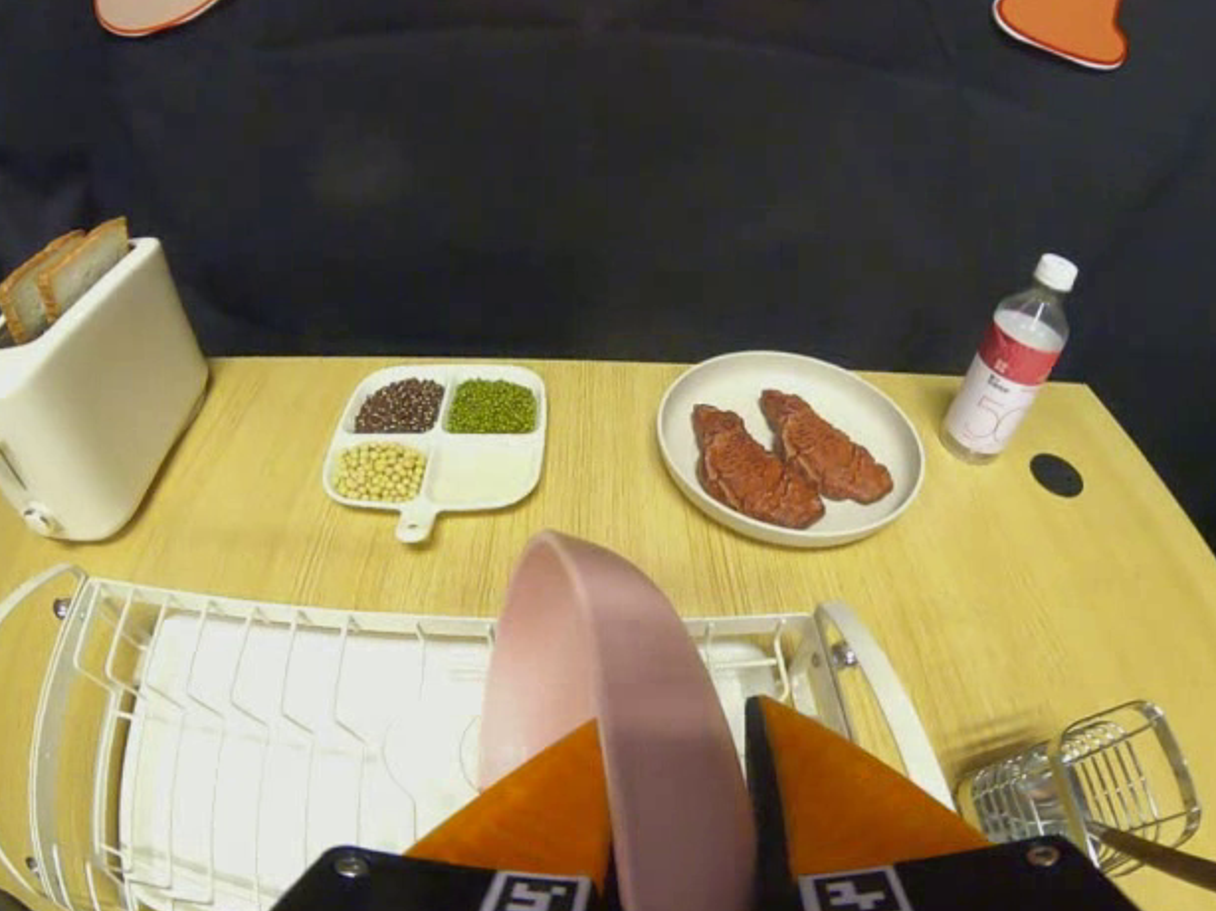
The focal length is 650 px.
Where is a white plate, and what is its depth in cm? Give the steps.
Position in the image: (719, 381)
Endpoints: (660, 448), (921, 448)
Span in pixels = 921 − 660 = 261 px
Physical span ≈ 19.4 cm
Distance = focal length × physical span ÷ span in pixels = 650 × 19.4 ÷ 261 = 48.3 cm
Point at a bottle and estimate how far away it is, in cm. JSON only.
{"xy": [1028, 327], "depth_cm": 40.5}
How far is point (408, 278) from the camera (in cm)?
55.8
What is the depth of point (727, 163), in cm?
49.7
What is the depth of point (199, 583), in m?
0.308
